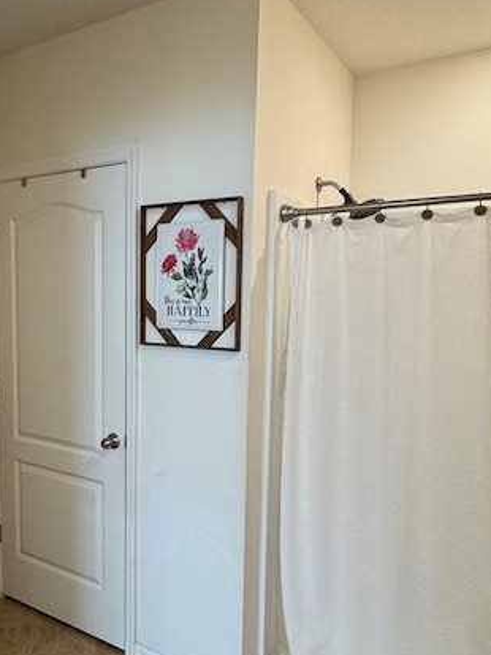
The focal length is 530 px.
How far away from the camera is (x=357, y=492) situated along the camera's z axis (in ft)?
6.22

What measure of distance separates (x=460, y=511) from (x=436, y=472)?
14cm

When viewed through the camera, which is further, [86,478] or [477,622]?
[86,478]

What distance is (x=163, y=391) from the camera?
201cm

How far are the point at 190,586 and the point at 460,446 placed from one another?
43.3 inches

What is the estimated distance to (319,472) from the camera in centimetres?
195

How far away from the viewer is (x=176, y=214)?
1944 mm

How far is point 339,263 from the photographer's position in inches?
75.2

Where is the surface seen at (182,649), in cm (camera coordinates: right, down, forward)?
(-25, 127, 200)

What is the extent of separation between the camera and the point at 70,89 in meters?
2.19

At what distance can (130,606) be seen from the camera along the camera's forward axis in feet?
6.93

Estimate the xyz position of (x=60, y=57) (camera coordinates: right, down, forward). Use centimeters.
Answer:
(-78, -111, 221)

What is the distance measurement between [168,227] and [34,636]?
74.5 inches

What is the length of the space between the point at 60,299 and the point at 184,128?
2.93ft

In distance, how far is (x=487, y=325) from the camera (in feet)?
5.65

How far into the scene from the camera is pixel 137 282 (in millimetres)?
2041

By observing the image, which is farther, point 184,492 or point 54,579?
point 54,579

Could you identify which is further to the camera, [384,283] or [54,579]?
[54,579]

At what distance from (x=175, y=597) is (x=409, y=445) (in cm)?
107

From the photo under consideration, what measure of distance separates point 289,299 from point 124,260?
0.67 metres

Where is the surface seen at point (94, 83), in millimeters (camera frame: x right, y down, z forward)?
(-615, -968, 2126)
